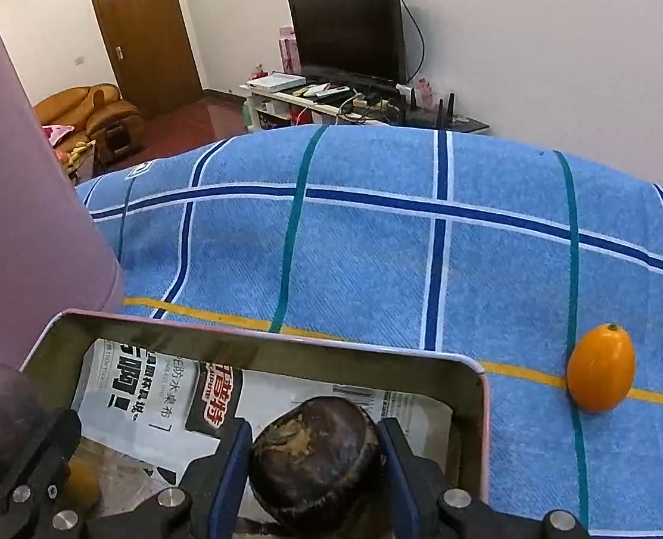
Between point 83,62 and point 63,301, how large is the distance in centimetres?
417.9

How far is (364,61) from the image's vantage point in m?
1.516

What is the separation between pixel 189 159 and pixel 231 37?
3.210 m

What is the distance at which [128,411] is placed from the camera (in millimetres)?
153

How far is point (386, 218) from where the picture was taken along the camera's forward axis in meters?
0.196

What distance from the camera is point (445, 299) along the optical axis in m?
0.183

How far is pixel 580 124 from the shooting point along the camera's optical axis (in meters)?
0.970

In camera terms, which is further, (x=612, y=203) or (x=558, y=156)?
(x=558, y=156)

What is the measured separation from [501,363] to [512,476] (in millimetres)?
56

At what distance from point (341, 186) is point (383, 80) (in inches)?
60.39

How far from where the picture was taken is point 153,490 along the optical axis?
12.5 centimetres

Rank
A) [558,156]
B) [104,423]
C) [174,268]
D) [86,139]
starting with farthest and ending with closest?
[86,139], [174,268], [558,156], [104,423]

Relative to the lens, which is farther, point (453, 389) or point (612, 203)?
point (612, 203)

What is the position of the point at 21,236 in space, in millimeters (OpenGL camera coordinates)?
(-161, 26, -142)

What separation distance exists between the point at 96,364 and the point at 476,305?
207mm

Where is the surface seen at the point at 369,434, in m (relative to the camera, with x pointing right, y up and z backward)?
(0.012, -0.048, -0.099)

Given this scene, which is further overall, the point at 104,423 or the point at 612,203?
the point at 612,203

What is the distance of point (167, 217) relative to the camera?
236 mm

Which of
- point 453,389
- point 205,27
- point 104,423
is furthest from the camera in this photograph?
point 205,27

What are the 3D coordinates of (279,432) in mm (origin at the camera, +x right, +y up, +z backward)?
(-15, -48, -100)

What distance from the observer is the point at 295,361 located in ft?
0.460

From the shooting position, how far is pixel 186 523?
61 mm

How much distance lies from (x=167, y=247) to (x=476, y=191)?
0.650 ft
